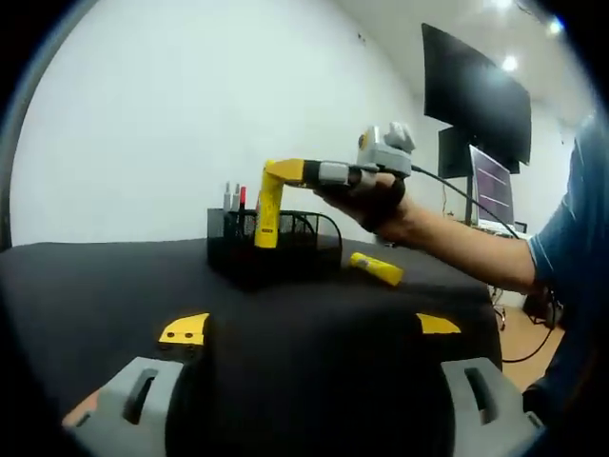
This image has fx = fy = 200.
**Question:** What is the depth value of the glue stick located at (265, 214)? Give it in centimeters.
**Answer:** about 24.2 centimeters

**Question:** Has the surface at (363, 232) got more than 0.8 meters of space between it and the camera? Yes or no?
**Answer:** yes

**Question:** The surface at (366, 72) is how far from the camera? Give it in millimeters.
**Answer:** about 1050 millimeters

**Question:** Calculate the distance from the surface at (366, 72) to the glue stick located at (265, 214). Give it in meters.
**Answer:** about 1.410 meters

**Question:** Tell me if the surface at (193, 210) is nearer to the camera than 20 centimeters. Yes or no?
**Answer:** no

